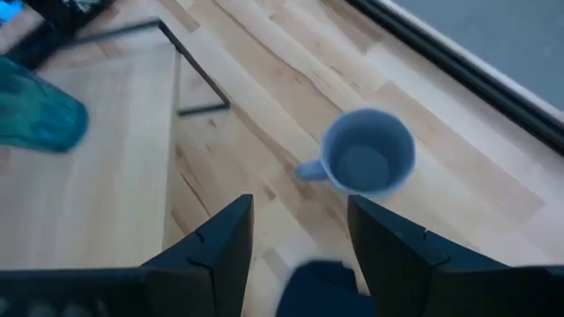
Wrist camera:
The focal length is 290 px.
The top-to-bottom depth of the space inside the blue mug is 0.088 m.
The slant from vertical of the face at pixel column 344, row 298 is 78°.
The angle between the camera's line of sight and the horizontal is 69°.
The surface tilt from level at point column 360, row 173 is 8°.
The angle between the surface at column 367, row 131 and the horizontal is 86°.
